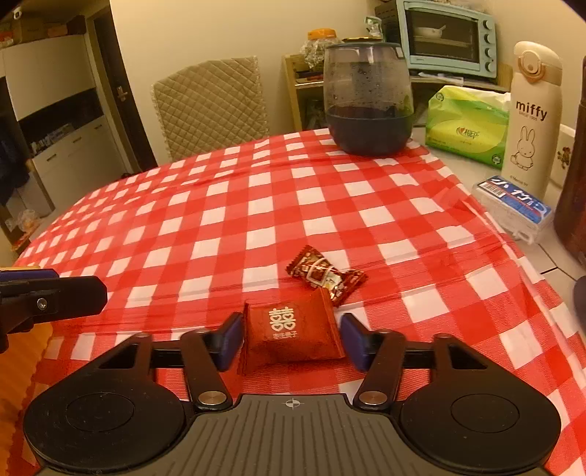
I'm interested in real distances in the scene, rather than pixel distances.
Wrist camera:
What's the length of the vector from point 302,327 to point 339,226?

12.4 cm

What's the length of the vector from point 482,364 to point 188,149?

114.0 cm

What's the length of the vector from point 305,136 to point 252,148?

9.6 cm

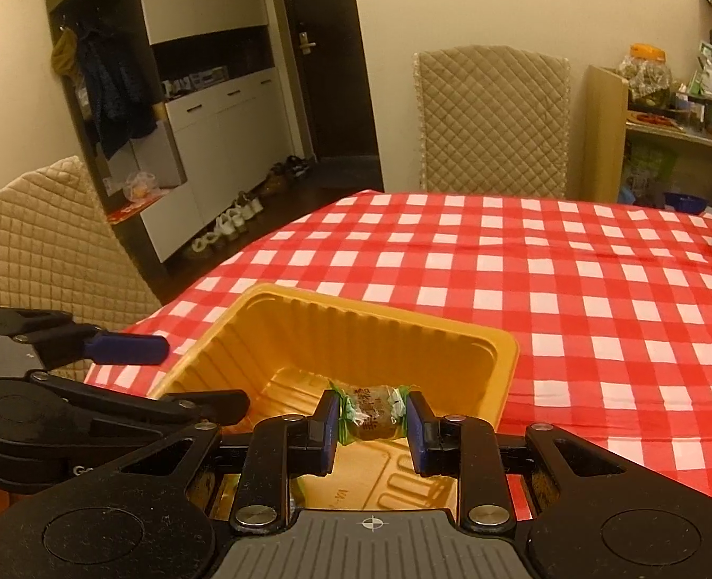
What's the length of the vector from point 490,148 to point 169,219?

173.9 cm

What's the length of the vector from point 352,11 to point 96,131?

195.1 cm

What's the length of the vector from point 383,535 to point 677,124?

116.2 cm

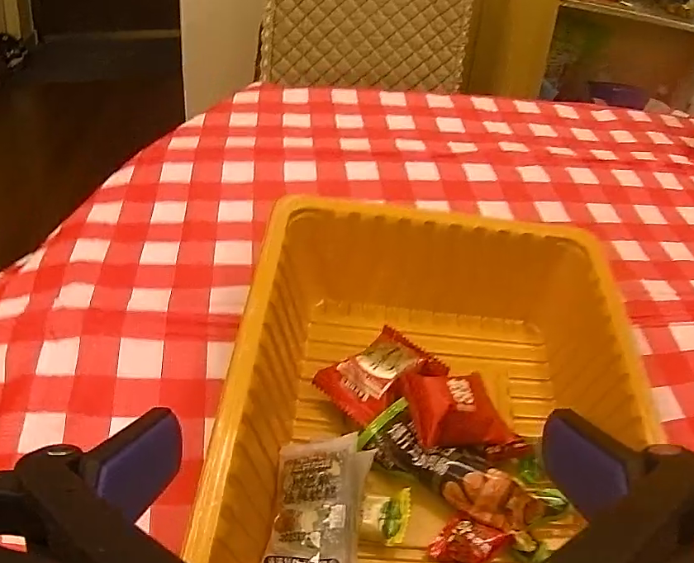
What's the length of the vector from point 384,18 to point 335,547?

113.4 cm

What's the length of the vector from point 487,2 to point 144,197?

116.3 cm

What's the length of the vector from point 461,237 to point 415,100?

34.4 cm

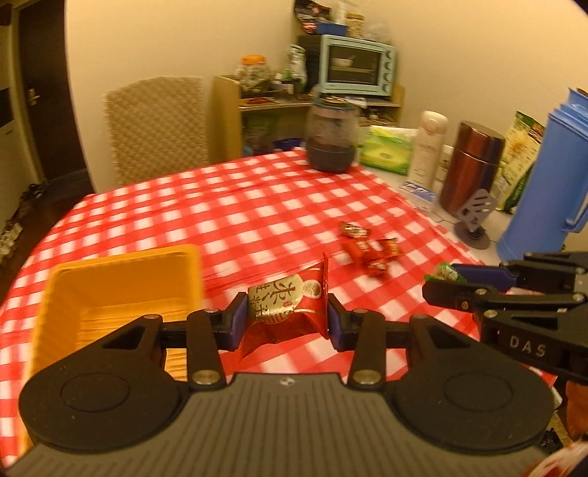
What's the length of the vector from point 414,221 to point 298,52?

110.5 cm

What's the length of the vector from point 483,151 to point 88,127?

154.1 cm

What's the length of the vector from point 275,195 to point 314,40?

100.6 cm

